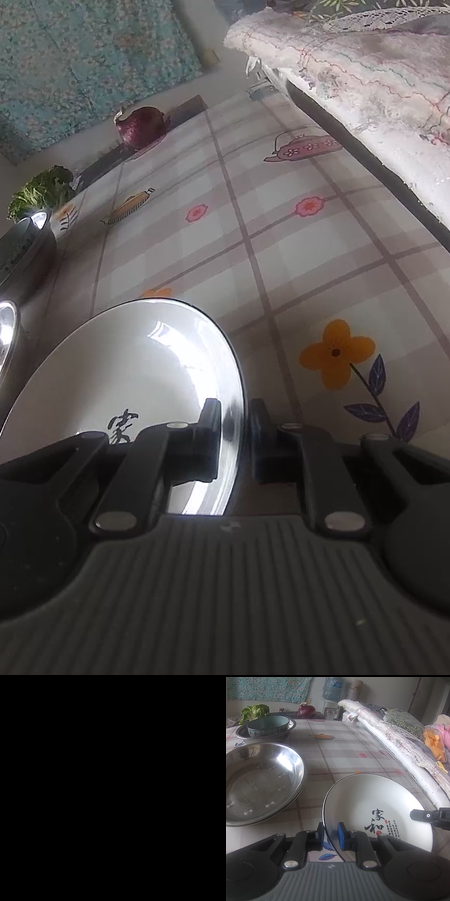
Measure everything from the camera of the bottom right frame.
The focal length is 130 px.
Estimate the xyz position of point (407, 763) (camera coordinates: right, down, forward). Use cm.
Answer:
(22.4, -8.3, 38.3)

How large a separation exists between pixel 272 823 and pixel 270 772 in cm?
10.9

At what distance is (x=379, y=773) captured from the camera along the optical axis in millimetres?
317

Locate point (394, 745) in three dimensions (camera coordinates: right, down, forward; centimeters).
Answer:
(20.3, -15.6, 43.0)

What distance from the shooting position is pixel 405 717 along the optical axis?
573 mm

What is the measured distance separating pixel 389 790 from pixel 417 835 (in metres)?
0.093

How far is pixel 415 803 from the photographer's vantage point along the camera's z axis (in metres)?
0.210

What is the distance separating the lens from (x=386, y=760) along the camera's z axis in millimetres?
373

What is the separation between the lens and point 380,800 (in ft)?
0.726

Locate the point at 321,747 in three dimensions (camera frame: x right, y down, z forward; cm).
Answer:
(-4.3, -10.9, 34.1)

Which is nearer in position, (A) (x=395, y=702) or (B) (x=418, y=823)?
(B) (x=418, y=823)

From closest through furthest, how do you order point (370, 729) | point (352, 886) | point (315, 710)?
point (352, 886), point (370, 729), point (315, 710)

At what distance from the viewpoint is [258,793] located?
196 mm

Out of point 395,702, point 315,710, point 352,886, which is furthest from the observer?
point 395,702

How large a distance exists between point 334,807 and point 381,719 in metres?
0.589

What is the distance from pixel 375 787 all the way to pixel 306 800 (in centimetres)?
11.9

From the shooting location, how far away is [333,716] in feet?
5.963

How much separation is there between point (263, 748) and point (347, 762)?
194mm

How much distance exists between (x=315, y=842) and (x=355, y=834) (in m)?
0.032

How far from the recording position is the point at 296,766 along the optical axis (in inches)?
9.01

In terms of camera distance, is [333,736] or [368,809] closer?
[368,809]

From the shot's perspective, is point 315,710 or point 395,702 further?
point 395,702

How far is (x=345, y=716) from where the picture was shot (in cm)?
81.0
